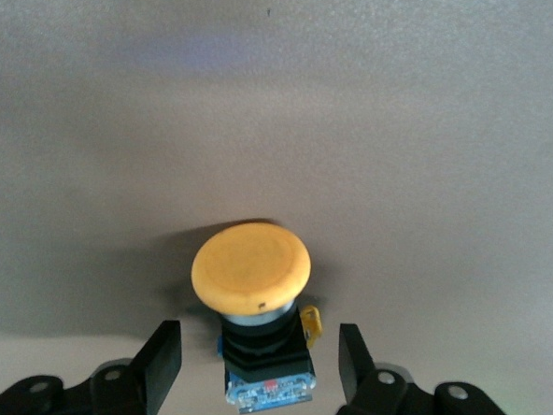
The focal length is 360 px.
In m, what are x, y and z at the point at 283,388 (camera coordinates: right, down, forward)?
(0.003, 0.069, 0.137)

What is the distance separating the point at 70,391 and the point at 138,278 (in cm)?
4.3

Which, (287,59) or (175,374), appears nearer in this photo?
(287,59)

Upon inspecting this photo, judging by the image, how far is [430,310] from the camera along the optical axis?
0.575 feet

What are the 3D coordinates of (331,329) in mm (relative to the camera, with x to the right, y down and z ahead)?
(26, 59, 173)

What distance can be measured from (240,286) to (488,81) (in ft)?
0.334

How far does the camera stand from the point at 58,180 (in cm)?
11.5

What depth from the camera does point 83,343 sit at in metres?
0.156

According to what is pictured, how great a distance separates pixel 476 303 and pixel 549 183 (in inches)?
2.67

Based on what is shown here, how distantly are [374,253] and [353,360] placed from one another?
45 mm

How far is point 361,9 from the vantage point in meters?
0.100

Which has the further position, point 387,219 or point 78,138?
point 387,219

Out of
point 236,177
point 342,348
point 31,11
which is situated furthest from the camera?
point 342,348

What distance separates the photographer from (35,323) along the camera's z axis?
146 mm

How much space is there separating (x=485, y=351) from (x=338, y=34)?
194mm

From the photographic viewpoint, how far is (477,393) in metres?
0.101

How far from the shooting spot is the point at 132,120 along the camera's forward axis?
0.353 ft

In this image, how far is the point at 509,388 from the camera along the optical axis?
230 mm

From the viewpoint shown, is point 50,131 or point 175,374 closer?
point 50,131

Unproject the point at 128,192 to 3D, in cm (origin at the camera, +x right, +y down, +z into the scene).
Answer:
(-4.9, -0.5, 12.0)

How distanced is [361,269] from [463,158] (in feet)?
0.194

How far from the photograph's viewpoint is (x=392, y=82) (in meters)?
0.112

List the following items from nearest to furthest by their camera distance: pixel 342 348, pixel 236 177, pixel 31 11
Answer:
pixel 31 11, pixel 236 177, pixel 342 348
